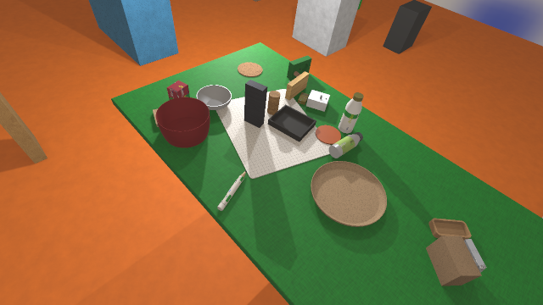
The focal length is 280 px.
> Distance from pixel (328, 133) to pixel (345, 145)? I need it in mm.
roughly 96 millimetres
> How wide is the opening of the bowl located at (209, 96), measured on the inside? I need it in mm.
roughly 112 millimetres
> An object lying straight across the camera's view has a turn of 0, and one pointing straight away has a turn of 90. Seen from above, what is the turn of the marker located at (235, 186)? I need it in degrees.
roughly 65 degrees
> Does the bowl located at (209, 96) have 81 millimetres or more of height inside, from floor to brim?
no
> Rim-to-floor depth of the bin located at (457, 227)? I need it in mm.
roughly 13 millimetres
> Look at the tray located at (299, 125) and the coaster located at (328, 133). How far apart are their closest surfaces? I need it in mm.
roughly 14 millimetres
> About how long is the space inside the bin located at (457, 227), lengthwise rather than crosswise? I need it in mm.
roughly 84 millimetres
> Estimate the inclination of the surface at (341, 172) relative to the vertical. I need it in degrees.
roughly 89 degrees
